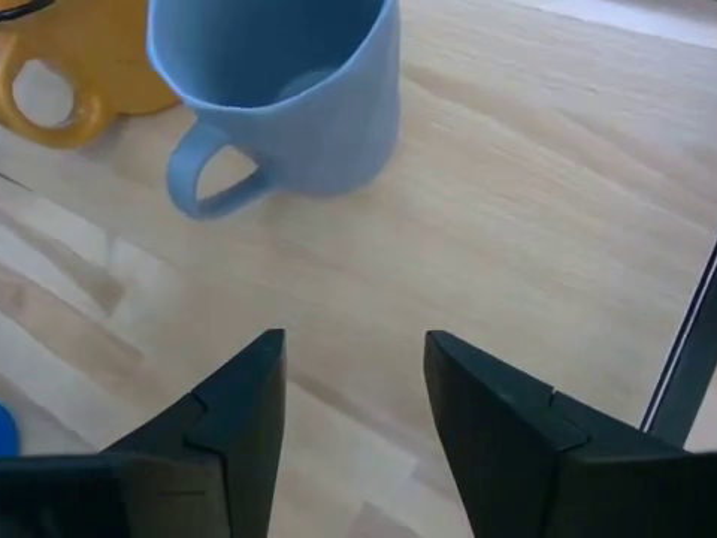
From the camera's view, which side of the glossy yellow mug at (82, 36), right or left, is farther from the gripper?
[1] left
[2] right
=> 1
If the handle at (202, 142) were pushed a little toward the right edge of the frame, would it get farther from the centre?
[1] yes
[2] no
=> 2
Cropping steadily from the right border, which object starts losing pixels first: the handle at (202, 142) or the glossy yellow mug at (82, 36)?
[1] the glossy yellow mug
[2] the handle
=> 2
